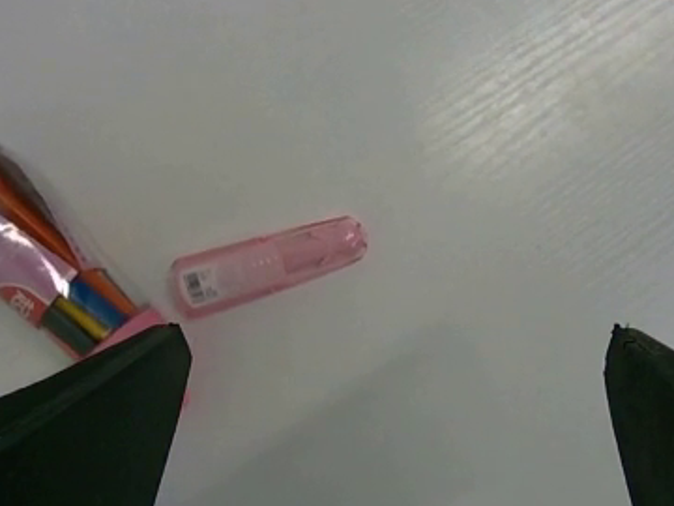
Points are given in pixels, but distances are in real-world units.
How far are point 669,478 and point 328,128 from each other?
0.788 feet

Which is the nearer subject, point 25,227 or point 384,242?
point 25,227

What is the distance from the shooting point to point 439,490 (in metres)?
0.329

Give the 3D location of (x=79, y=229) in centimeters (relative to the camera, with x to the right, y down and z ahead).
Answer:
(-11.1, -1.0, 33.4)

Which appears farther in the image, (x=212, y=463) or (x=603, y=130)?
(x=212, y=463)

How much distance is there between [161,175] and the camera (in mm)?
330

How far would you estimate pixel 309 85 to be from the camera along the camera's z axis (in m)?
0.323

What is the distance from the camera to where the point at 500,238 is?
0.320 m

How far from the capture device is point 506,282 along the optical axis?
321 mm

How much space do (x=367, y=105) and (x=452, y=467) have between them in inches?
6.53

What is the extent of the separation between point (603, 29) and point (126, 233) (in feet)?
0.748

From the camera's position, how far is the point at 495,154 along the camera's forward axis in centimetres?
31.8

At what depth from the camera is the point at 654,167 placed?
31.3 cm

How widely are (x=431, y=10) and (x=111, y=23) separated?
5.45 inches

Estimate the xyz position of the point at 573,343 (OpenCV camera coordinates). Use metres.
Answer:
(0.107, 0.041, 0.320)

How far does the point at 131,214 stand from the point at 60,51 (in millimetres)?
76

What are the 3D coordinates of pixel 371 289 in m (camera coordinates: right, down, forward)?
(0.016, 0.016, 0.326)

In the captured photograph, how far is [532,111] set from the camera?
0.316 metres

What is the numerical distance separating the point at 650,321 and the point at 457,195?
10.4 centimetres

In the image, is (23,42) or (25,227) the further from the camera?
(23,42)

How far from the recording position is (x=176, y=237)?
33.1 cm
